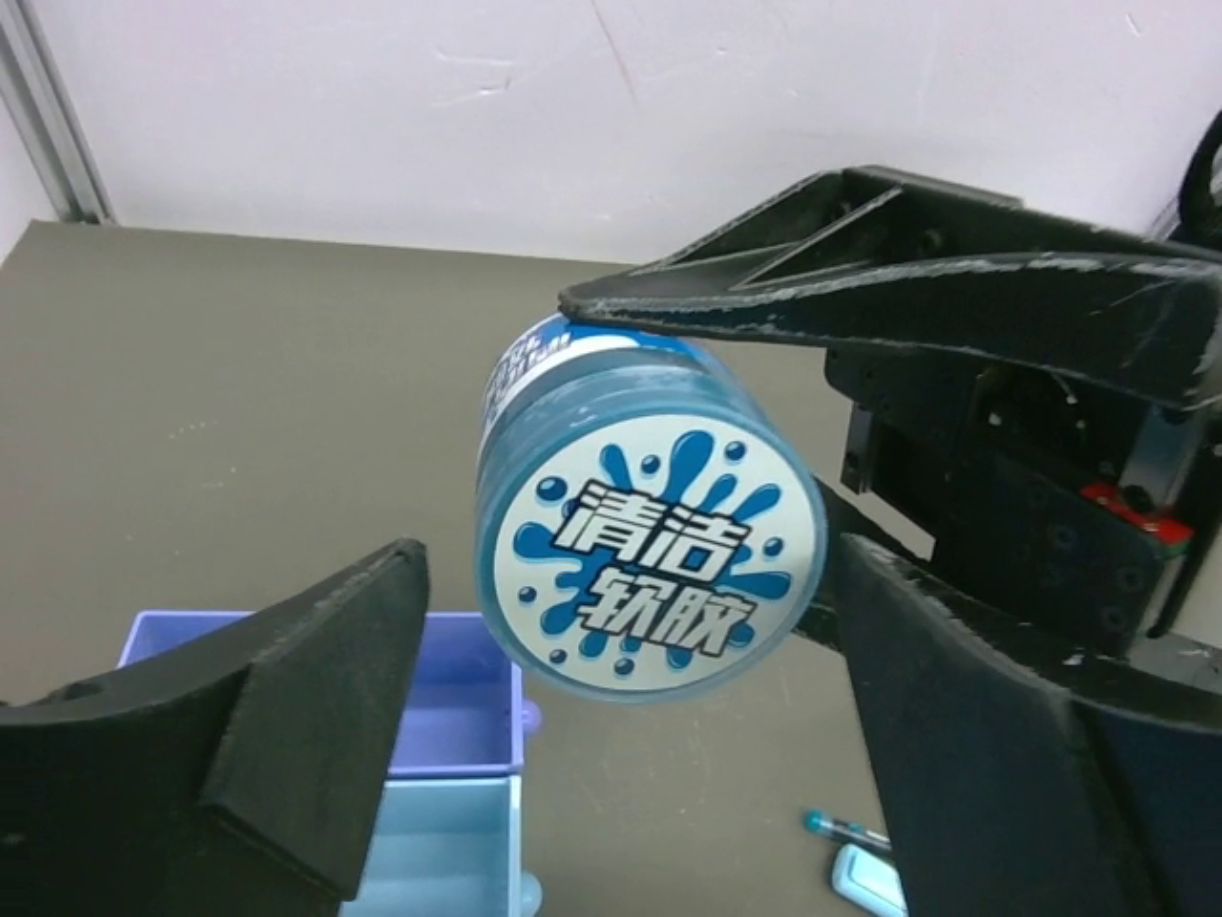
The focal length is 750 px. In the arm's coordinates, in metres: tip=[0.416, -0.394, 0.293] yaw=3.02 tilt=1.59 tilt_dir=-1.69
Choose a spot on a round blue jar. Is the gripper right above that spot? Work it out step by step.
Round blue jar: at (652, 524)
Where the gripper would land: (625, 555)
Error right in the picture ~ 0.003 m
Error up in the picture ~ -0.006 m (as if seen from straight overhead; perspective puts the point's pixel above the landing spot)
Picture right, in the arm's axes = (cos(yaw), sin(yaw)) = (cos(3.02), sin(3.02)) = (-0.993, 0.121)
Picture up, in the arm's axes = (-sin(yaw), cos(yaw)) = (-0.121, -0.993)
Move = error right * picture right + error up * picture up = 0.003 * (-0.993, 0.121) + (-0.006) * (-0.121, -0.993) = (-0.002, 0.006) m
New position = tip + move = (0.416, -0.394) + (-0.002, 0.006) = (0.414, -0.388) m
Length of the move = sqrt((-0.002)**2 + 0.006**2) = 0.006 m
Lined up (within 0.02 m)? 0.006 < 0.02, so yes
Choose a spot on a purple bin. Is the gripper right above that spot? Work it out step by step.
Purple bin: at (468, 717)
Where the gripper would land: (625, 555)
Error right in the picture ~ -0.053 m
Error up in the picture ~ 0.068 m (as if seen from straight overhead; perspective puts the point's pixel below the landing spot)
Picture right, in the arm's axes = (cos(yaw), sin(yaw)) = (cos(3.02), sin(3.02)) = (-0.993, 0.121)
Picture up, in the arm's axes = (-sin(yaw), cos(yaw)) = (-0.121, -0.993)
Move = error right * picture right + error up * picture up = -0.053 * (-0.993, 0.121) + 0.068 * (-0.121, -0.993) = (0.044, -0.074) m
New position = tip + move = (0.416, -0.394) + (0.044, -0.074) = (0.460, -0.468) m
Length of the move = sqrt(0.044**2 + (-0.074)**2) = 0.086 m
Lined up (within 0.02 m)? 0.086 >= 0.02, so no
